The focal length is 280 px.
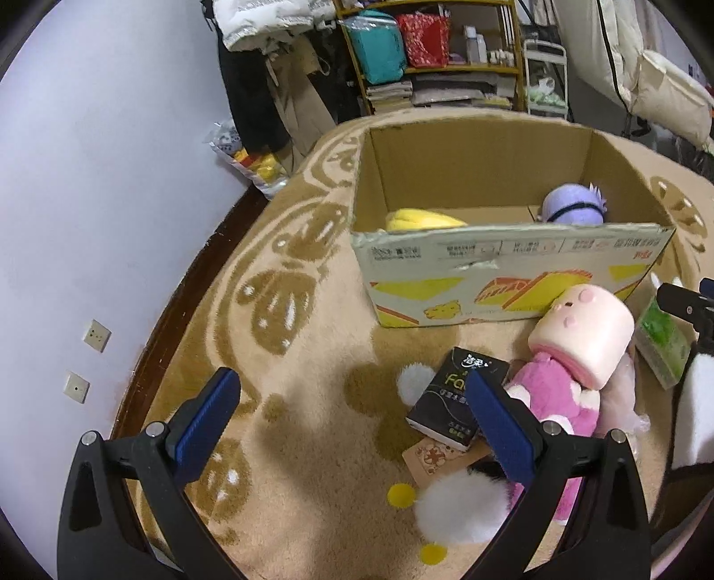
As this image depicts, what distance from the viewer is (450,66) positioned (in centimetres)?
77.2

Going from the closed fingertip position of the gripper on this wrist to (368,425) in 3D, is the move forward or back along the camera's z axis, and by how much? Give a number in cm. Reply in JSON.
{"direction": "forward", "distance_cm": 5.1}

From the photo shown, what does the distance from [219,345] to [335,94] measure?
1.161 meters

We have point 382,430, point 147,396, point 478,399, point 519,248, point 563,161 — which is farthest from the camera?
point 147,396

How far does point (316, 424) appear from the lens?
0.189m

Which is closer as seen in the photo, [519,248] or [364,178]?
[519,248]

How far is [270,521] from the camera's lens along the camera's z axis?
0.145 meters

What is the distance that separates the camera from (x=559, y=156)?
195mm

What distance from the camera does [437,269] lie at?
0.153m

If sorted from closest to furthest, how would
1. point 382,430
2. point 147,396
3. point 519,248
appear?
point 519,248, point 382,430, point 147,396

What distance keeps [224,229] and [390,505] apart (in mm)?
1221

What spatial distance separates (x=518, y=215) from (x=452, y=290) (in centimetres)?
16.8

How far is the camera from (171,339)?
2.921 ft

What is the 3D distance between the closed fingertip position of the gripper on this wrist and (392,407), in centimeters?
8.0

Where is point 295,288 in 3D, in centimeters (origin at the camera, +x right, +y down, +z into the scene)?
(-6.1, -0.3, 28.6)

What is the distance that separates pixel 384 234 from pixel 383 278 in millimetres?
36

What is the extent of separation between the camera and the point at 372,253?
5.77 inches

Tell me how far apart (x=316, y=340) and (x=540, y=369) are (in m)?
0.177

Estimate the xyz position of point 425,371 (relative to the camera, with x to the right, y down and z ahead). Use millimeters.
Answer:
(55, 61, 197)

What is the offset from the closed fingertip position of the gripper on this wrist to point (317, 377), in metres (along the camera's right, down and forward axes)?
(-0.028, 0.034, 0.083)

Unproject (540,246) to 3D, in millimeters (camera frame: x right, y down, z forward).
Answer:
(103, -25, 125)

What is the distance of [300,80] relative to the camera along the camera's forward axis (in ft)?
2.744

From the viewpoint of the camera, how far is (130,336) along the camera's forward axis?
0.742 m

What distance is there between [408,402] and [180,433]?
160 millimetres

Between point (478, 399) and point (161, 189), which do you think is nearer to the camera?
point (478, 399)

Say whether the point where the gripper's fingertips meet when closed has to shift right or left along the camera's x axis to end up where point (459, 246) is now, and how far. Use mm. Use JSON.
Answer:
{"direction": "right", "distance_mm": 55}
